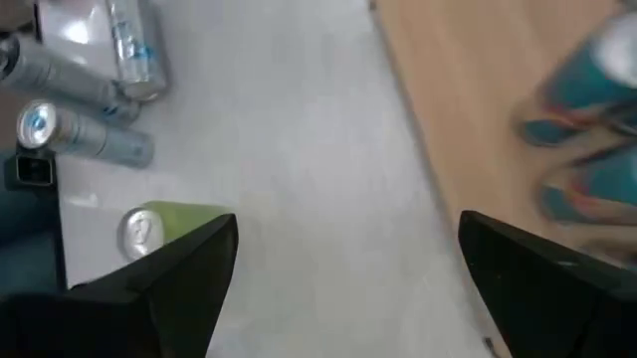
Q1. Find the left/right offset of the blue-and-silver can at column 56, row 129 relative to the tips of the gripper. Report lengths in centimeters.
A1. 27.9 cm to the left

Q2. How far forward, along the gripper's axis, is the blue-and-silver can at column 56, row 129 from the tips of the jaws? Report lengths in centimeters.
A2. 22.8 cm

